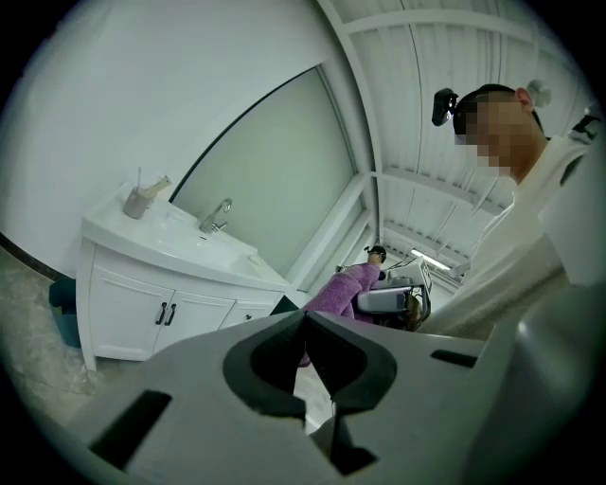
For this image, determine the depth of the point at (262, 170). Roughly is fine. about 1.1 m
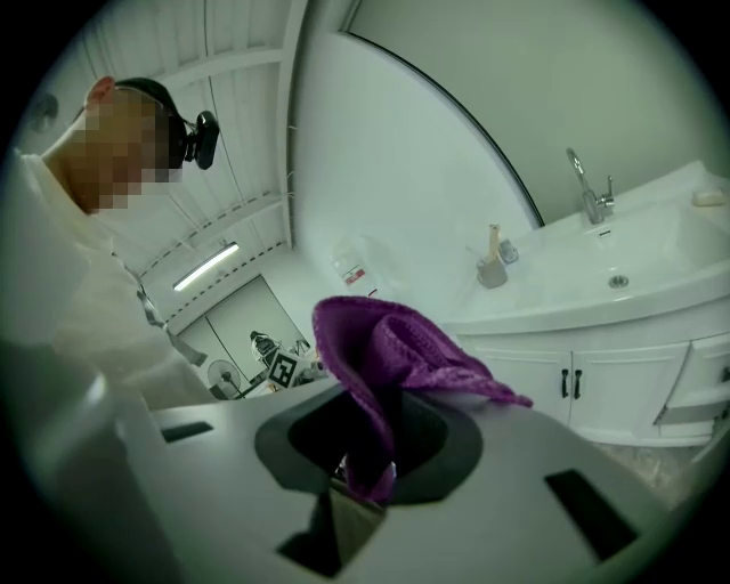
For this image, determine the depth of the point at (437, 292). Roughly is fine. about 1.2 m
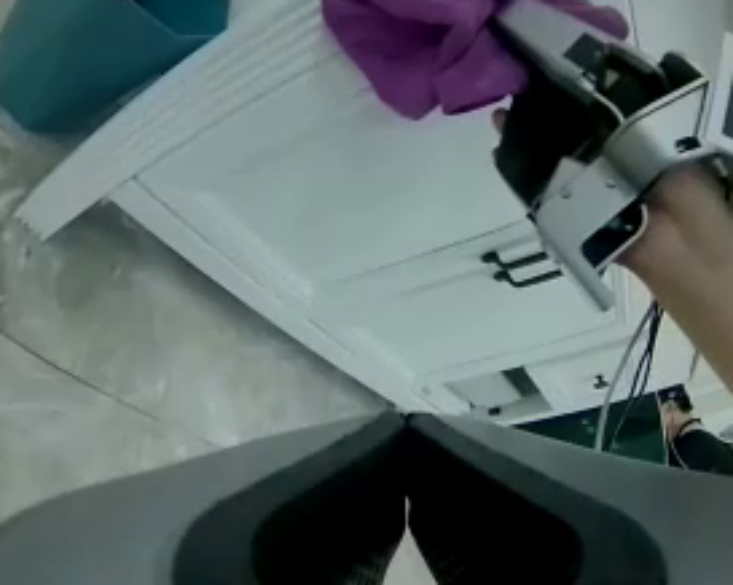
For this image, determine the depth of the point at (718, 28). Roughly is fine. about 0.2 m
